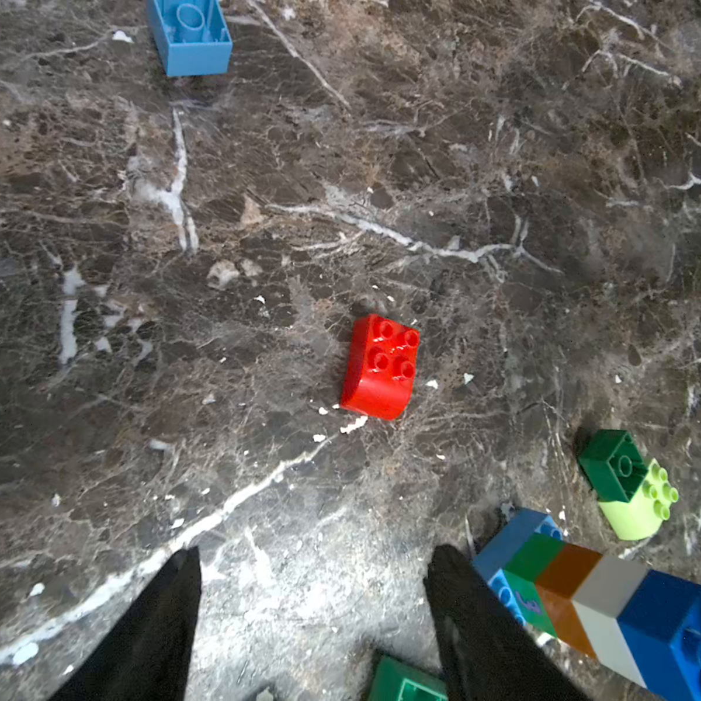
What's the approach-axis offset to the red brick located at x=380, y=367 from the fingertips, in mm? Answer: about 113 millimetres
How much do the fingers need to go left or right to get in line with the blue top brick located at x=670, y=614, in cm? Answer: right: 14.2 centimetres
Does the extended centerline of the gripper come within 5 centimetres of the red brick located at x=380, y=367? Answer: yes
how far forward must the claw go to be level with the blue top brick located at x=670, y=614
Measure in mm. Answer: about 30 millimetres
